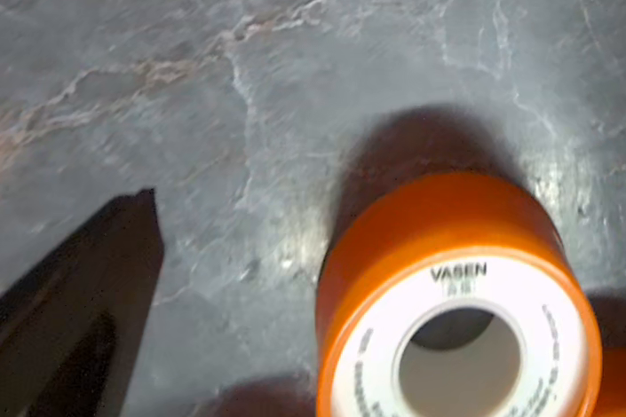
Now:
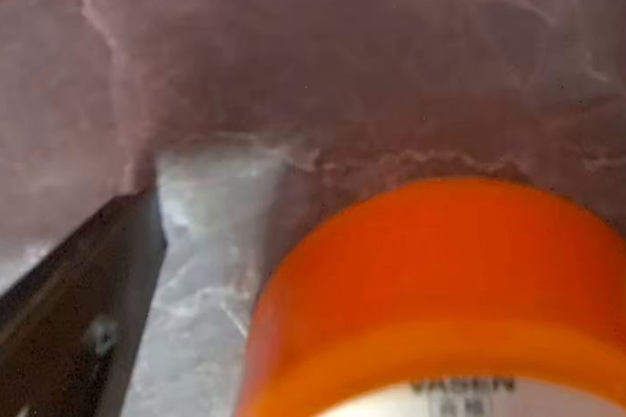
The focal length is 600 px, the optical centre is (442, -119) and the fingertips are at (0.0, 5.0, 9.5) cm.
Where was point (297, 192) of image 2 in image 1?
[352, 189]
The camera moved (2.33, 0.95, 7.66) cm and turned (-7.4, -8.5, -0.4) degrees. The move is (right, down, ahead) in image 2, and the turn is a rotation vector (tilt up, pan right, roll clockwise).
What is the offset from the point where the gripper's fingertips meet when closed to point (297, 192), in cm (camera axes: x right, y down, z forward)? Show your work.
Match in image 1: (352, 189)
Lens distortion: small
Without the rotation = (352, 189) rotated by (7.4, 8.5, 0.4) degrees = (442, 94)
Disparity in x = 442 − 297 = 145 px
Pixels from centre = 442 − 442 = 0 px
Depth = (focal length × move right − pixels from centre × move ahead) ÷ disparity = (600 × 2.33 − 0 × 7.66) ÷ 145 = (1398 − 0) ÷ 145 = 1398 ÷ 145 = 9.6 cm
Right of the camera ≈ -2.3 cm
Down from the camera ≈ 4.7 cm
Offset = (right, down, depth) − fingertips = (-2.3, 4.7, 9.6) − (0.0, 5.0, 9.5) = (-2.3, -0.3, 0.1) cm
Is that point where the fingertips would close? maybe
